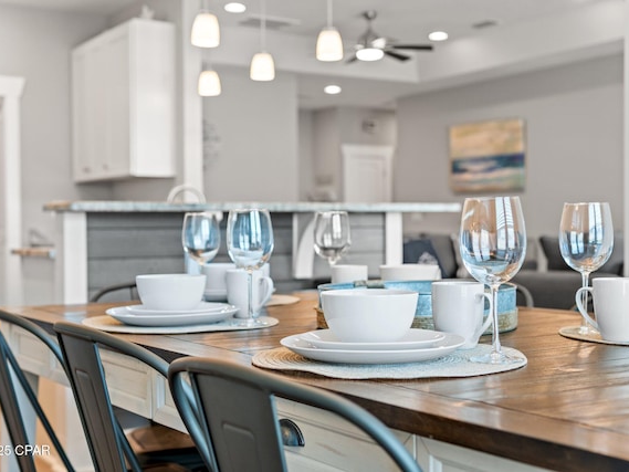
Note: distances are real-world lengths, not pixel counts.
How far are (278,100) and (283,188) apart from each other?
880mm

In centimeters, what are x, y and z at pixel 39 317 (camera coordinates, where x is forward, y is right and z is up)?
(199, -62, -19)

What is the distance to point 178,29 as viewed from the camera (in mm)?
6566

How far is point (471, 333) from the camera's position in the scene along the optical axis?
1396 mm

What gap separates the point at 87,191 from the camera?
7.49m

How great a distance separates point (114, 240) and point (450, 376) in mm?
2954

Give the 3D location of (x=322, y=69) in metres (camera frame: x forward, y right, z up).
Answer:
(8.56, 0.08, 1.63)

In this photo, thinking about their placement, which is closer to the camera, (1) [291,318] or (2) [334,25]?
(1) [291,318]

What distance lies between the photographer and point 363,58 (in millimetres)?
6282

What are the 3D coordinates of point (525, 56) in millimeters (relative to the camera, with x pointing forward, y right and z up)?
(8058, 1946, 1651)

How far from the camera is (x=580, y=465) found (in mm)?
762

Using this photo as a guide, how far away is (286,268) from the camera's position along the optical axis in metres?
4.31

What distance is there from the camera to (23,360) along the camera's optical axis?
207 centimetres

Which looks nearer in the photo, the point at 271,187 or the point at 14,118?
the point at 14,118

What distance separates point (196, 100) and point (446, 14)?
2373mm

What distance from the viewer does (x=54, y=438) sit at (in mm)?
1659

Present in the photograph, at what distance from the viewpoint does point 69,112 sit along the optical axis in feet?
24.3

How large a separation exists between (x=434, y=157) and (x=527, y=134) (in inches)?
57.9

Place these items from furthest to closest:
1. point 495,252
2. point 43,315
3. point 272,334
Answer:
point 43,315 → point 272,334 → point 495,252

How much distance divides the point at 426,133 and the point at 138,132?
4.61m

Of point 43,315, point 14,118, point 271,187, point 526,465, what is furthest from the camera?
point 271,187

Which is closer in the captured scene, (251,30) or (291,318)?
(291,318)

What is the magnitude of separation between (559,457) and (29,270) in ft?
15.8
